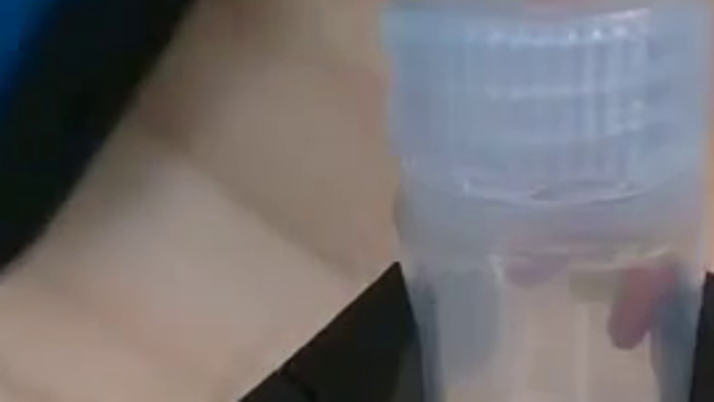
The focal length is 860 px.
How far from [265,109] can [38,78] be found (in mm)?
46

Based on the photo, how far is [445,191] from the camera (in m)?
0.084

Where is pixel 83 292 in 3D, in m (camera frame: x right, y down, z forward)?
(-0.046, 0.015, 0.156)

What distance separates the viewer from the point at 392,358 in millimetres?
78

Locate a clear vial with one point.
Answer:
(543, 334)

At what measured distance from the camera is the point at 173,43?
0.469ft

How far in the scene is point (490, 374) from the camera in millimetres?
88

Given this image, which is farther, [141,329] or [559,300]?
[141,329]

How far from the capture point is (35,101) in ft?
0.344

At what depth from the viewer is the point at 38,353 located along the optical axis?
0.160m

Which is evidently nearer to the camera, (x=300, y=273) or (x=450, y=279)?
(x=450, y=279)

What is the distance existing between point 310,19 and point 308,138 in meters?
0.019

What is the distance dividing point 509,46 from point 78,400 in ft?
0.378

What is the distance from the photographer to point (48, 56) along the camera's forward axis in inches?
3.99

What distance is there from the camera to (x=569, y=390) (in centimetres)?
8.6

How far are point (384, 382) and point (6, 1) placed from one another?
5.7 cm

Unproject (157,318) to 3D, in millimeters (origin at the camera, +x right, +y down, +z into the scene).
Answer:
(-34, 20, 155)
